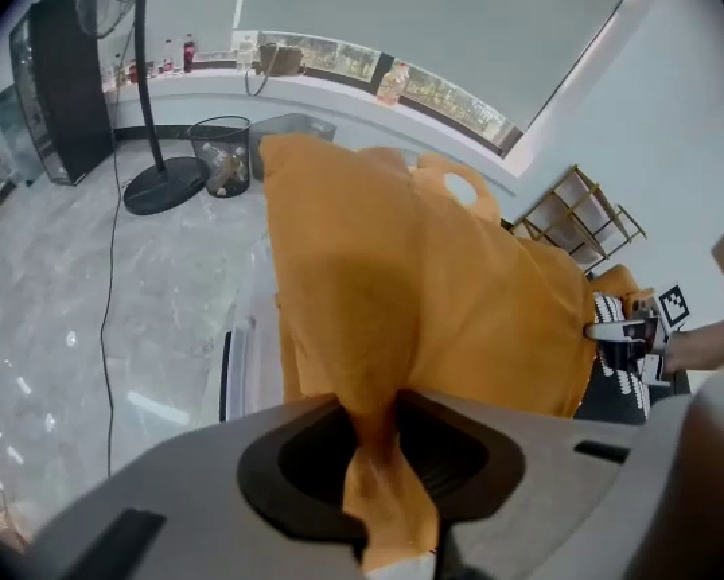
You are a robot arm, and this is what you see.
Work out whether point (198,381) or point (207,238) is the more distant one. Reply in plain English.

Given point (198,381) and point (207,238), the farther one from the lens is point (207,238).

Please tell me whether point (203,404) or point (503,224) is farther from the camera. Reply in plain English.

Between point (203,404) and point (503,224), the object deeper in the scene is point (503,224).

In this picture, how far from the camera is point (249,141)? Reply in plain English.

From where the picture was taken, point (249,141) is about 658 mm away.

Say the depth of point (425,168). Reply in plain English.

The photo places point (425,168) at a depth of 480 mm.

